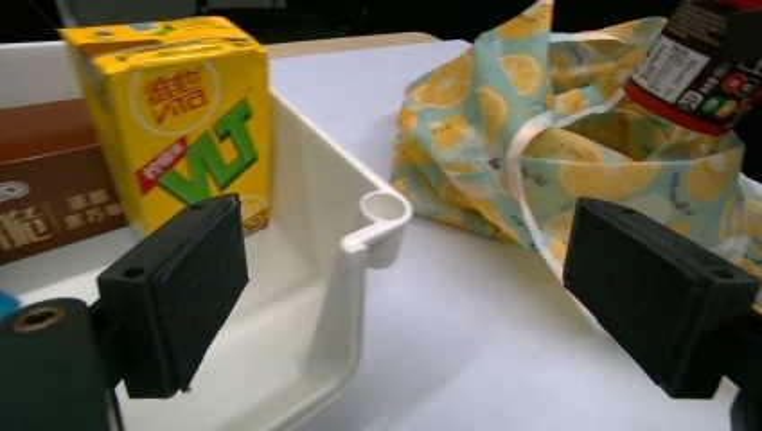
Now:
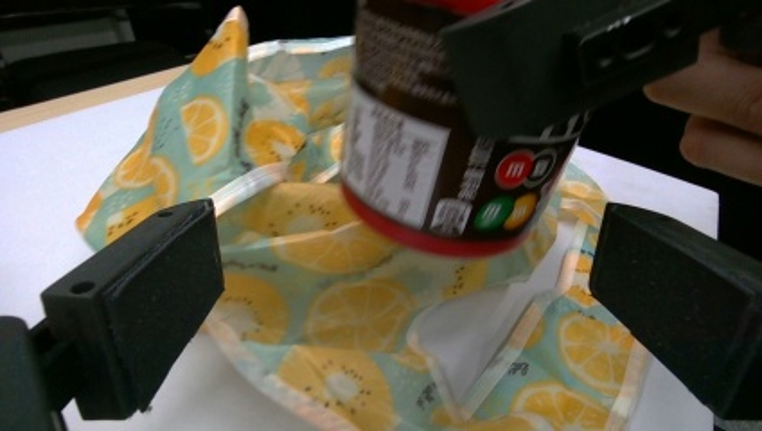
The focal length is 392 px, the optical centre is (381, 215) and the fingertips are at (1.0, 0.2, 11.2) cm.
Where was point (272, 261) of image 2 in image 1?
[548, 176]
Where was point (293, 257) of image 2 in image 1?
[565, 178]
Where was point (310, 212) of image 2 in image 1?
[569, 152]
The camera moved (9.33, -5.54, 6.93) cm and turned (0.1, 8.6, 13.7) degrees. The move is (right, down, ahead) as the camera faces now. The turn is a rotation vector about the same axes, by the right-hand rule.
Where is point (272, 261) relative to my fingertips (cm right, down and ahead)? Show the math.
Match in image 1: (548, 176)
Lens distortion: small
With the camera's turn undone = (548, 176) rotated by (-0.1, -8.6, -13.7) degrees = (470, 149)
Disparity in x = 470 - 272 = 198 px
Pixels from centre = 470 - 381 = 89 px
Depth = (focal length * move right - pixels from centre * move ahead) / disparity = (392 * 9.33 - 89 * 6.93) / 198 = (3657.36 - 616.77) / 198 = 3040.59 / 198 = 15.4 cm
Right of the camera = (x - centre x) * depth / focal length = (272 - 381) * 15.4 / 392 = -4.3 cm
Down from the camera = (y - centre y) * depth / focal length = (261 - 215) * 15.4 / 392 = 1.8 cm
From the fingertips = (right, down, depth) - fingertips = (-4.3, 1.8, 15.4) - (1.0, 0.2, 11.2) = (-5.3, 1.6, 4.2) cm
If I closed now, would that point be between the fingertips? no
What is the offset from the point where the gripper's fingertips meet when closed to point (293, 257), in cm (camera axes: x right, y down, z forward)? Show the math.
Match in image 1: (565, 178)
Lens distortion: small
With the camera's turn undone = (565, 178) rotated by (-0.1, -8.6, -13.7) degrees = (485, 147)
Disparity in x = 485 - 293 = 192 px
Pixels from centre = 485 - 381 = 104 px
Depth = (focal length * move right - pixels from centre * move ahead) / disparity = (392 * 9.33 - 104 * 6.93) / 192 = (3657.36 - 720.72) / 192 = 2936.64 / 192 = 15.3 cm
Right of the camera = (x - centre x) * depth / focal length = (293 - 381) * 15.3 / 392 = -3.4 cm
Down from the camera = (y - centre y) * depth / focal length = (257 - 215) * 15.3 / 392 = 1.6 cm
From the fingertips = (right, down, depth) - fingertips = (-3.4, 1.6, 15.3) - (1.0, 0.2, 11.2) = (-4.4, 1.4, 4.1) cm
If I closed now, would that point be between the fingertips? no
